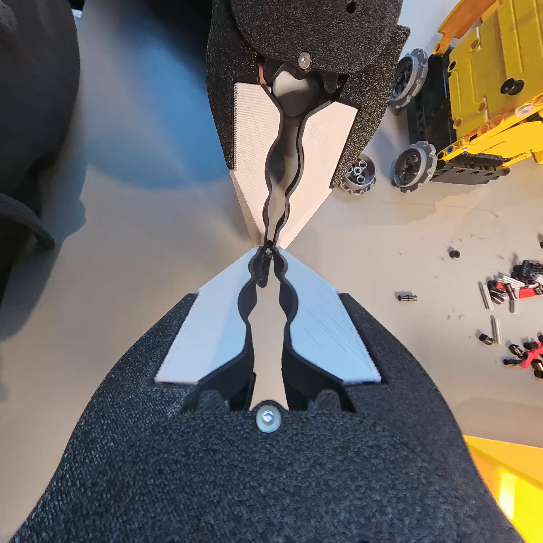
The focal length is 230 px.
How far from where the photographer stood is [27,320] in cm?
16.5

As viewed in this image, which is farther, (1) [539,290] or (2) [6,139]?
(1) [539,290]

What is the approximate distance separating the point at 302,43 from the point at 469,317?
0.819ft

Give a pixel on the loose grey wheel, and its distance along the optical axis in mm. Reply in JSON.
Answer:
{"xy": [358, 174], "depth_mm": 197}

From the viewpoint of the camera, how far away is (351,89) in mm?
112

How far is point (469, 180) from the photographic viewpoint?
0.214 meters

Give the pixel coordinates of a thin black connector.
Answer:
(263, 271)

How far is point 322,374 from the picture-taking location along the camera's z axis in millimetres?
65

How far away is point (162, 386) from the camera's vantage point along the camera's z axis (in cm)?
6.2

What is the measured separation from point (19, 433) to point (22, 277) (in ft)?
0.357

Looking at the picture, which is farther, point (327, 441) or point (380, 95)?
point (380, 95)

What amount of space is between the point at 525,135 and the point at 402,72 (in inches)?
4.26

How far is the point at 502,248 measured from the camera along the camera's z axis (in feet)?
0.734

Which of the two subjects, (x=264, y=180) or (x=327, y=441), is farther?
(x=264, y=180)

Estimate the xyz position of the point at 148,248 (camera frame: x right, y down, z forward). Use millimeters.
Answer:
(-97, -18, 181)

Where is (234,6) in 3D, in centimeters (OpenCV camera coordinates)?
(-1.6, -11.1, 9.5)

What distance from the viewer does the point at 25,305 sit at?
166 millimetres

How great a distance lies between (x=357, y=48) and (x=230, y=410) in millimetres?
232

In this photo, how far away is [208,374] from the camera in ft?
0.212
